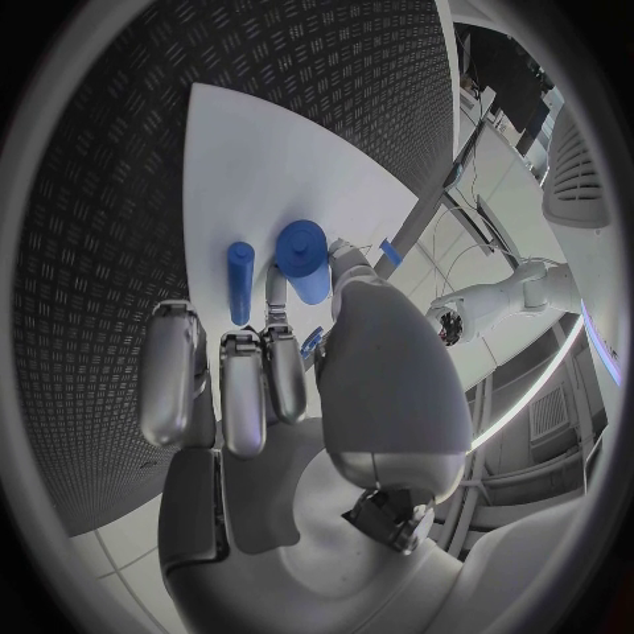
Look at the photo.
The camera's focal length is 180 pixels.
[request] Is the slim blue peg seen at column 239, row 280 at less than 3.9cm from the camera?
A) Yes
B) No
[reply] B) No
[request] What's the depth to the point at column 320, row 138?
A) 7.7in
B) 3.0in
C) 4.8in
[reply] B) 3.0in
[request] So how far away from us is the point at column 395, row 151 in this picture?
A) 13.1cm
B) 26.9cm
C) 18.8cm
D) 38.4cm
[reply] A) 13.1cm
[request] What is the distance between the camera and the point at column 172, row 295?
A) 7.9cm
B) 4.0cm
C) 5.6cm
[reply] A) 7.9cm
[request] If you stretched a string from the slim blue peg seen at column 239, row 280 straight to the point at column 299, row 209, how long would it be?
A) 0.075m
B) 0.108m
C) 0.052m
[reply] C) 0.052m
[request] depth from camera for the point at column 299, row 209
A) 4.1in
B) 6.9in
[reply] A) 4.1in
